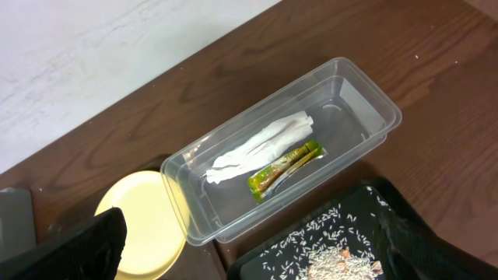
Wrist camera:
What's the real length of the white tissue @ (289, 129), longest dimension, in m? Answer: About 0.200m, I think.
